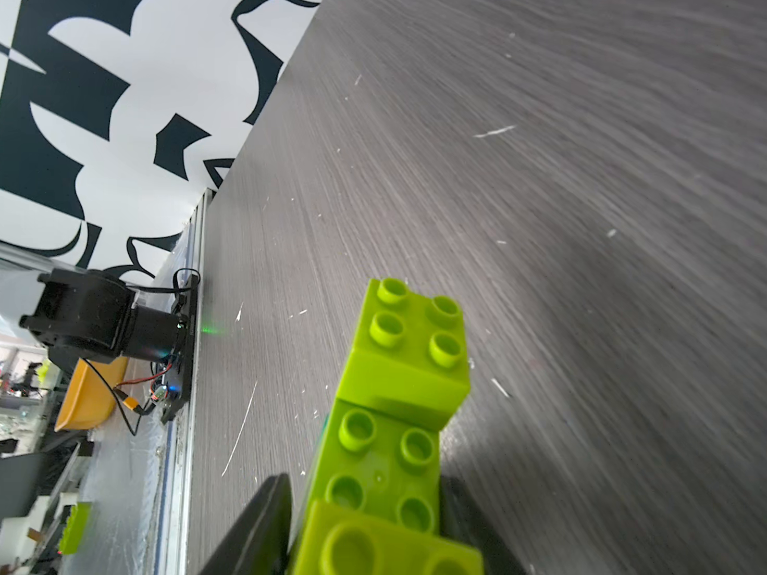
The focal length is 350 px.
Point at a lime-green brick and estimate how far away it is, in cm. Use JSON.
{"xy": [375, 471], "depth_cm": 8.2}
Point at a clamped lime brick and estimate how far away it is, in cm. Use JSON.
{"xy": [403, 317], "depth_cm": 9.4}
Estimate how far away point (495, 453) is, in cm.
13.8
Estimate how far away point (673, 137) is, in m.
0.124
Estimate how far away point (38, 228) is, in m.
0.646
